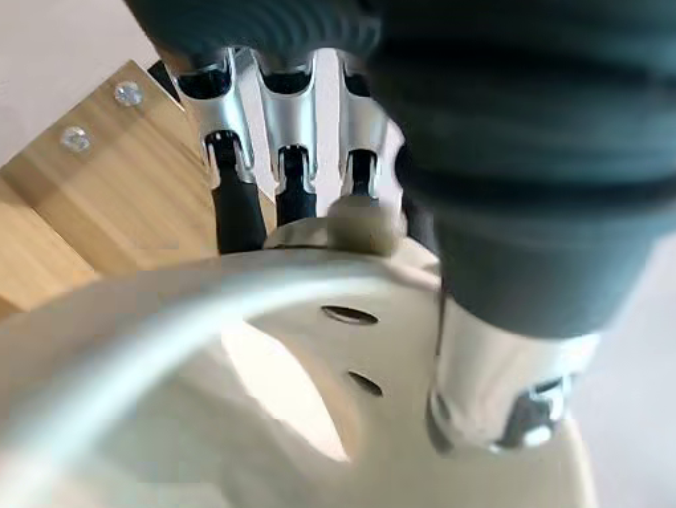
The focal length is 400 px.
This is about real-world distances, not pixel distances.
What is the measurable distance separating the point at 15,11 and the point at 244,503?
0.623 ft

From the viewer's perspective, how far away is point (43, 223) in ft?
0.375

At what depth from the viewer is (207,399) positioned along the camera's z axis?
0.390ft

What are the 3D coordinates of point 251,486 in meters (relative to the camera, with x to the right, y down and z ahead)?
(-0.025, 0.066, 0.114)

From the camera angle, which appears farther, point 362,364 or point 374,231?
point 362,364

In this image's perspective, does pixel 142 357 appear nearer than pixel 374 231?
Yes

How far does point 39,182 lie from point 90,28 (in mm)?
75

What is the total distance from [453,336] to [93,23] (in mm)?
176

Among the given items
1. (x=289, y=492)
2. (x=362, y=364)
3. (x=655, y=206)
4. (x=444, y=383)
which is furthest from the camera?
(x=289, y=492)

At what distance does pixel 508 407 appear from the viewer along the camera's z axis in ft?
0.221

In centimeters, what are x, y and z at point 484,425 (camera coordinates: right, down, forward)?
(2.5, 2.9, 7.1)

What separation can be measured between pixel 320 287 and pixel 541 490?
6.7 cm

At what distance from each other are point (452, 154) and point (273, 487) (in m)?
0.114

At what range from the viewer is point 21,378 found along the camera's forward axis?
64 mm

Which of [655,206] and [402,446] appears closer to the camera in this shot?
[655,206]

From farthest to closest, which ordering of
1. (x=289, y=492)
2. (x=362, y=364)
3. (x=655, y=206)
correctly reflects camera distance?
(x=289, y=492) → (x=362, y=364) → (x=655, y=206)

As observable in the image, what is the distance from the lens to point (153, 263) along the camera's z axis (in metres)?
0.121

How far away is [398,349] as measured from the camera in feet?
0.278

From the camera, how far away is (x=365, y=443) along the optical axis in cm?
12.2

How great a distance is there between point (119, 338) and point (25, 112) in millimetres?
134

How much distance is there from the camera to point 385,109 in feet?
0.186

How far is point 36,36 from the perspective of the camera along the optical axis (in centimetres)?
14.2

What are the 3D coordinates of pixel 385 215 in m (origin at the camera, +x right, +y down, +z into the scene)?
(0.009, -0.007, 0.074)
